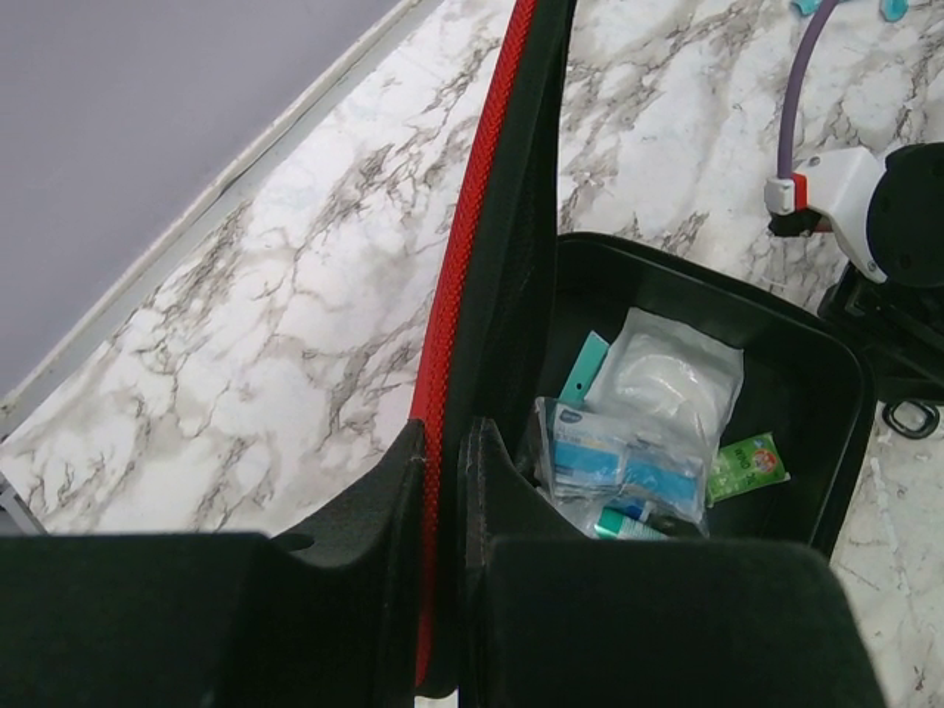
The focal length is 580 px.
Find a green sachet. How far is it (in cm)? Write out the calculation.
Pixel: (748, 465)
Endpoints: (734, 444), (749, 490)
Apparent size = √((749 − 734)² + (490 − 444)²) = 48 px
Actual size ≈ 3.1 cm
Distance = focal length × actual size / apparent size = 580 × 3.1 / 48 = 37.5 cm
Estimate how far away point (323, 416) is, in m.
0.461
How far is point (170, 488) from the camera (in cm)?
46.2
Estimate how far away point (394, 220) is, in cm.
49.8
